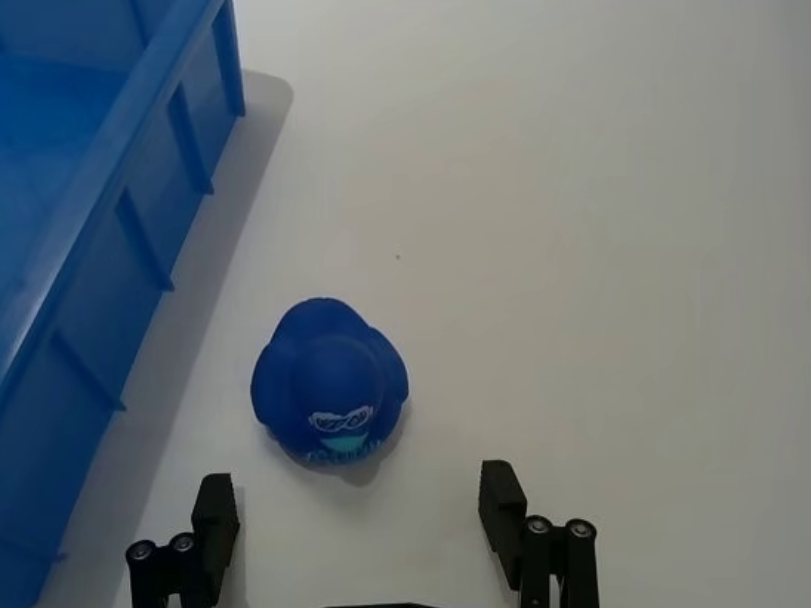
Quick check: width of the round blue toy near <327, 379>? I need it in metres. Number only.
0.046

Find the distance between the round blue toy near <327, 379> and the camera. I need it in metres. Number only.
0.151

